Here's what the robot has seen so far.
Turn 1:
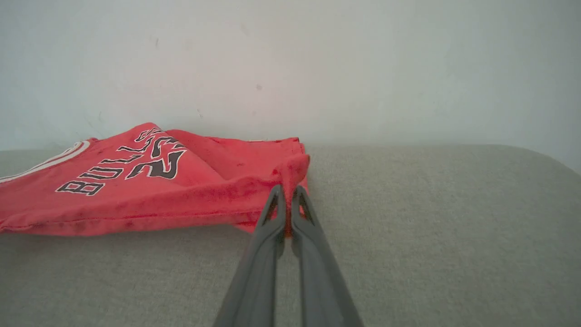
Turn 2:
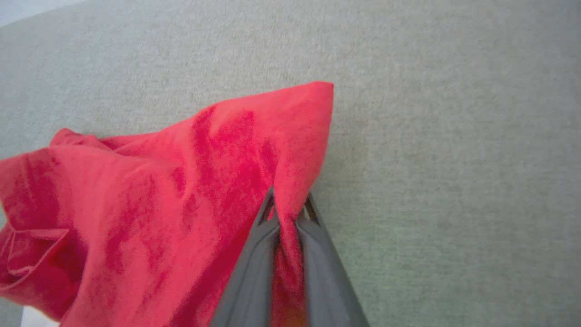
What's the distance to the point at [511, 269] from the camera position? 11.2 cm
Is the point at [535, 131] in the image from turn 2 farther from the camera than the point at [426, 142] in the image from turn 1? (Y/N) N
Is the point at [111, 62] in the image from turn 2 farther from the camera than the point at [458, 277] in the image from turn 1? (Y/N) Y
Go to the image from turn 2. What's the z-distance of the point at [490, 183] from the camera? 12.5 cm
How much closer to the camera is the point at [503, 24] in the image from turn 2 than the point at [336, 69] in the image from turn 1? 17.5 cm
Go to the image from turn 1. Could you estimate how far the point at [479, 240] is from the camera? 19.2 cm
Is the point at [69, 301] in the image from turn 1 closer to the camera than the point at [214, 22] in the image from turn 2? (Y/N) Y
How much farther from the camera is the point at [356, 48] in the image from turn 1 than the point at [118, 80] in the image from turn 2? 11.0 cm
